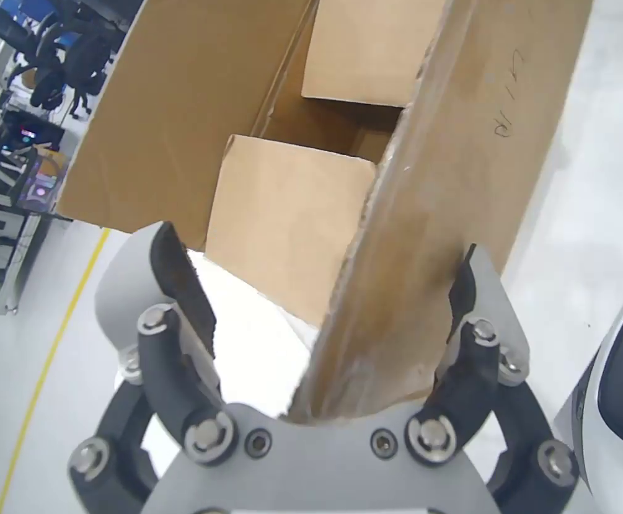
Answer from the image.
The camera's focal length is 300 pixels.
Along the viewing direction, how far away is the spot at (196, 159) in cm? roughly 27.9 cm
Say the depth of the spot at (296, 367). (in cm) roughly 40.6 cm
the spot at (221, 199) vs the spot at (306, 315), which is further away the spot at (221, 199)
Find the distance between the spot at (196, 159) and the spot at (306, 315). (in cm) roughly 18.2 cm
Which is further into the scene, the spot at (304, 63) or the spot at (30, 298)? the spot at (30, 298)
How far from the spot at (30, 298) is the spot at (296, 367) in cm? roughly 343.2 cm
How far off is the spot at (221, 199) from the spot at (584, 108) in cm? roughly 38.3 cm
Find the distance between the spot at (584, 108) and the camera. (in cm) roughly 26.8 cm
